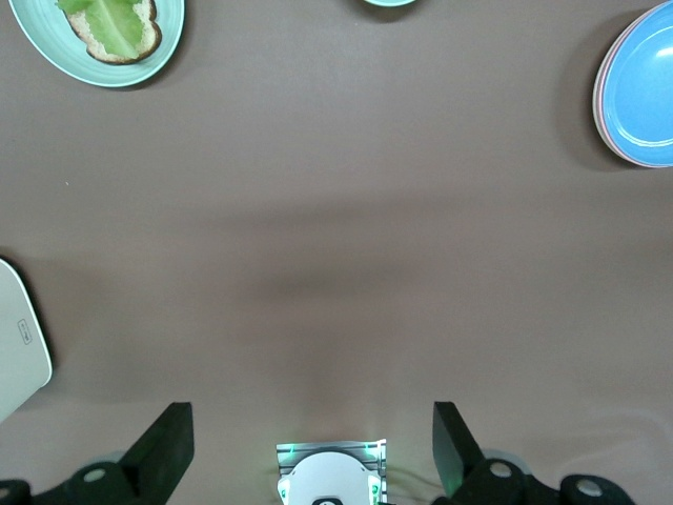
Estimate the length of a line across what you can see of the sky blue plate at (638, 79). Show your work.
Physical size ~ 16.7 cm
Edges: (637, 25), (637, 163)
Size in pixels = 163 - 25 = 138 px
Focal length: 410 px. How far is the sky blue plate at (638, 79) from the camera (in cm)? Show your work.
Depth = focal length * physical size / size in pixels = 410 * 16.7 / 138 = 49.6 cm
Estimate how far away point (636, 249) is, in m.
0.61
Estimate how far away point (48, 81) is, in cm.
51.6
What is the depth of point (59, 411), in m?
0.69
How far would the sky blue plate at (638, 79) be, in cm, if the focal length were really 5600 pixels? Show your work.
Depth = focal length * physical size / size in pixels = 5600 * 16.7 / 138 = 677.7 cm
